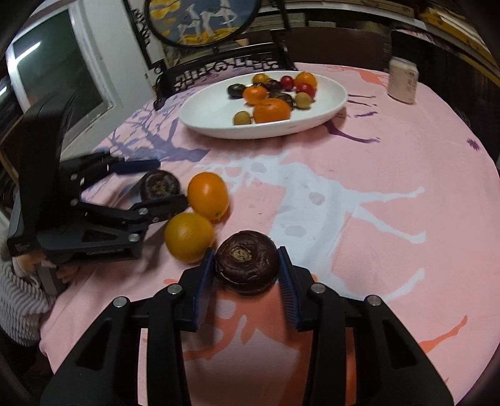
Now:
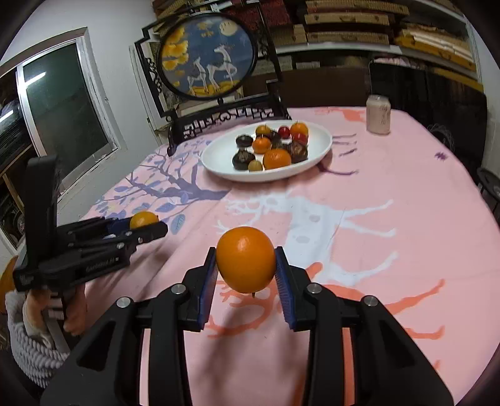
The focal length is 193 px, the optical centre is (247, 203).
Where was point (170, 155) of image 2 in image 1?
[157, 110]
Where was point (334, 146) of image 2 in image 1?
[349, 104]
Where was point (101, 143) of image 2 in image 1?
[95, 102]
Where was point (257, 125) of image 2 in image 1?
[255, 73]
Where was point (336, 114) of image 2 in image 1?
[351, 73]
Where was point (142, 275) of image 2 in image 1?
hidden
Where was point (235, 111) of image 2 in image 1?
[233, 60]
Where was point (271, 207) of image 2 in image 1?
[257, 176]
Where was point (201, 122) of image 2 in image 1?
[193, 72]
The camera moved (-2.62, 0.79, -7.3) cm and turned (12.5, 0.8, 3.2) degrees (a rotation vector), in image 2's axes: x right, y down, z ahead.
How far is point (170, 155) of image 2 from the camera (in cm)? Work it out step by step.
Match in image 1: (157, 110)
Lens distortion: too large to triangulate
Depth by eye ≈ 55.3 cm
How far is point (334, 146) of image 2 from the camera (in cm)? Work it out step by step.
Match in image 1: (349, 104)
Lens distortion: too large to triangulate
Depth by eye ≈ 35.1 cm
